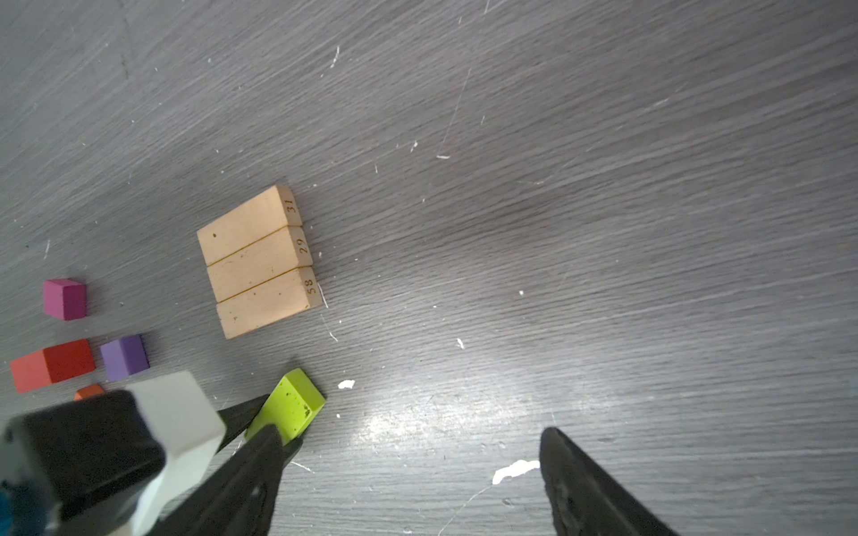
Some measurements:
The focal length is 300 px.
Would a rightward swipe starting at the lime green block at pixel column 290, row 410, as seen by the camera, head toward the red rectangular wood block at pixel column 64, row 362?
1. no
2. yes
1.
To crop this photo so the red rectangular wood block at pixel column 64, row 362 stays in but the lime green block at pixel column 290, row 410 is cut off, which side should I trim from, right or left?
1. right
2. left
1.
